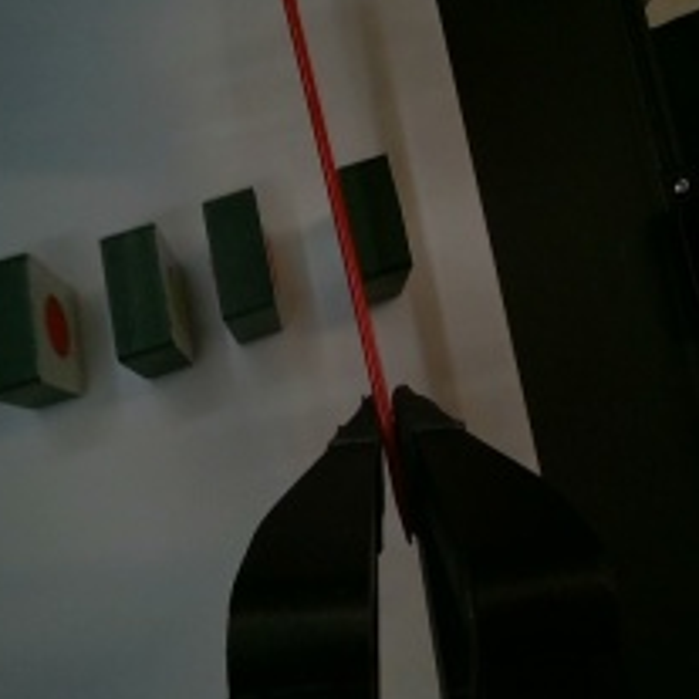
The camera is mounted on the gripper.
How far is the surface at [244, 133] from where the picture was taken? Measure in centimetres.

Its depth is about 21.4 cm.

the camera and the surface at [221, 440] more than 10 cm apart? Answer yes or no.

yes

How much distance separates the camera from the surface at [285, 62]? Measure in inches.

Approximately 8.6 in.

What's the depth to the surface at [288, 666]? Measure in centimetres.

Roughly 7.0 cm from the viewpoint.

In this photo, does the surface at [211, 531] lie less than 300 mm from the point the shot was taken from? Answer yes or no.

yes

